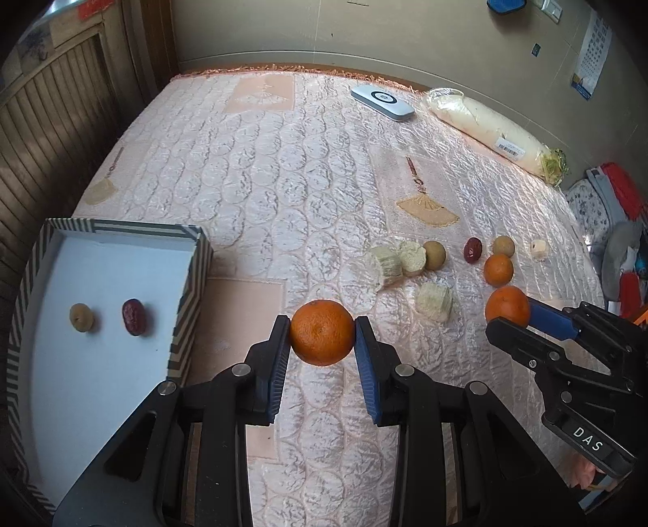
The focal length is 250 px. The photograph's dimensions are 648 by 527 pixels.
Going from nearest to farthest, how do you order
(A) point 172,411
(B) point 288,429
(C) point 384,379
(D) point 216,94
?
(A) point 172,411, (C) point 384,379, (B) point 288,429, (D) point 216,94

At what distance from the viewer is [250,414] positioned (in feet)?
0.219

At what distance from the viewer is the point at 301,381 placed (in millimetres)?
158

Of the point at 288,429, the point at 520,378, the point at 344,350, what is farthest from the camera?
the point at 520,378

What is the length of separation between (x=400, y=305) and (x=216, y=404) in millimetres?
162

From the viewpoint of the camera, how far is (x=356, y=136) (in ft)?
0.920

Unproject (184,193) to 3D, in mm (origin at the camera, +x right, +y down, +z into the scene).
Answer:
(-135, -70, 215)

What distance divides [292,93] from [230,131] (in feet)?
0.435

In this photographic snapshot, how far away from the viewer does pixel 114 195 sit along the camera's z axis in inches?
8.12

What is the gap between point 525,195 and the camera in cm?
29.4

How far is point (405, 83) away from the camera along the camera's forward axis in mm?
404

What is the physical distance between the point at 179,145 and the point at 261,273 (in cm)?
20.9

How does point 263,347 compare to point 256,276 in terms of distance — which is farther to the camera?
point 256,276

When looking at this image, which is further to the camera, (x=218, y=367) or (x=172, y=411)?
(x=218, y=367)

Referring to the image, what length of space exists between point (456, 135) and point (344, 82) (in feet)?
0.703

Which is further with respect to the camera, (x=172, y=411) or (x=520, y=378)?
(x=520, y=378)

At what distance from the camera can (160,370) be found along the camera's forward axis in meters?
0.143

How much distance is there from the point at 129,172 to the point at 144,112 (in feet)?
0.558

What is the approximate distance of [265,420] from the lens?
0.220 ft

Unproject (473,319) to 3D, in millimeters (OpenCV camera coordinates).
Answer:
(139, 49, 193)

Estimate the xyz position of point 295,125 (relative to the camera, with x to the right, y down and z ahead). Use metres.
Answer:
(-0.031, -0.174, 0.277)

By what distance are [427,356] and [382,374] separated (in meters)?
0.122

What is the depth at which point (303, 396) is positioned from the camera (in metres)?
0.153
